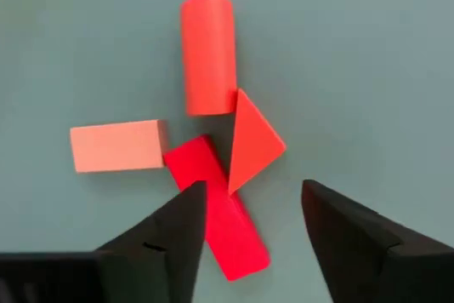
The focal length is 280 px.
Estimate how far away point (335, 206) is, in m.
0.081
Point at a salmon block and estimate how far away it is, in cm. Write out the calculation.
Pixel: (117, 145)
Endpoints: (73, 151), (167, 143)
Apparent size = sqrt((167 - 73)^2 + (151 - 143)^2) = 94 px
True size ≈ 6.4 cm
Depth = focal length * true size / apparent size = 280 * 6.4 / 94 = 19.1 cm
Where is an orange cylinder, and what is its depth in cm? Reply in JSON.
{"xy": [208, 54], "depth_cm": 15.2}
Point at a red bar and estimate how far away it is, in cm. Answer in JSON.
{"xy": [215, 208], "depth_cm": 17.3}
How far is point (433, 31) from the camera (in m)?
0.155
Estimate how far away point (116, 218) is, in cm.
20.1
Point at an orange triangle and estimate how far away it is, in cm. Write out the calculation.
Pixel: (249, 142)
Endpoints: (232, 140), (285, 145)
Apparent size = sqrt((285 - 232)^2 + (145 - 140)^2) = 53 px
True size ≈ 2.9 cm
Depth = focal length * true size / apparent size = 280 * 2.9 / 53 = 15.3 cm
